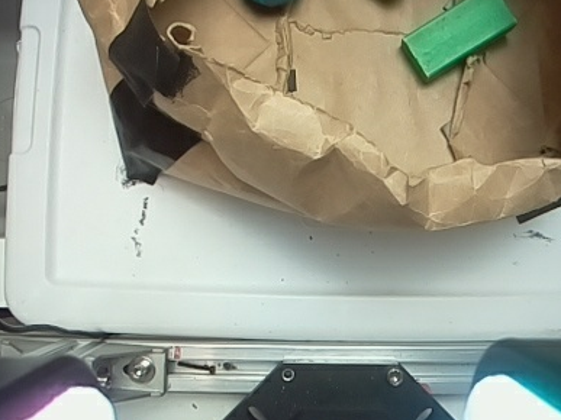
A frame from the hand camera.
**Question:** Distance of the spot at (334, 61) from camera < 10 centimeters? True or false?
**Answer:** false

